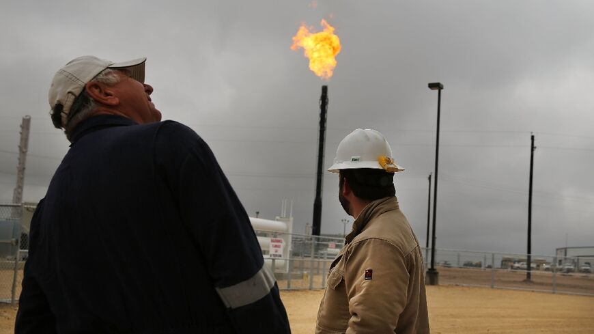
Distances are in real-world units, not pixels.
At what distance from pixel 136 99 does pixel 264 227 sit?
70.3 ft

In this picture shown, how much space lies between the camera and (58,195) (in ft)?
5.70

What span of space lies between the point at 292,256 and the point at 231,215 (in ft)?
71.4

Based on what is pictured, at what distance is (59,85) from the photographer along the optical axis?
1923mm

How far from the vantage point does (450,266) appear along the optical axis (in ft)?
97.4

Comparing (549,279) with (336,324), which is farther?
(549,279)

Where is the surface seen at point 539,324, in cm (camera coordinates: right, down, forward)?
(572, 372, 1395)

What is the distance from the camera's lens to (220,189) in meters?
1.61

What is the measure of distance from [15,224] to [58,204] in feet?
37.8

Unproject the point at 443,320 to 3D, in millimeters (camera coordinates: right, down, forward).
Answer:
(3369, 3533, 13617)

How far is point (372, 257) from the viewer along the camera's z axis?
8.44 feet

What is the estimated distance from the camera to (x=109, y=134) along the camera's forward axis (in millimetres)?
1743

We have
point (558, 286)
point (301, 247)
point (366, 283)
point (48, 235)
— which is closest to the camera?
point (48, 235)

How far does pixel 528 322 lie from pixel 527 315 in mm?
1563

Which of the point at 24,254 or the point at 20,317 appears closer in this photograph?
the point at 20,317

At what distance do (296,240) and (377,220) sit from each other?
20.5 metres

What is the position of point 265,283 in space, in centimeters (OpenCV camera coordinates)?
(-9, 32, 163)

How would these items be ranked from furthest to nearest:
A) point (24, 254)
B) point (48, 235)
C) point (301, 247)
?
1. point (301, 247)
2. point (24, 254)
3. point (48, 235)

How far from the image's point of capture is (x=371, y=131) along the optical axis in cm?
339

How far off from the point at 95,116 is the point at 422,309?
1.83 meters

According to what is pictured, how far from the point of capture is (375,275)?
2.51 metres

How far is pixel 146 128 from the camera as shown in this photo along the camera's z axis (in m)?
1.67
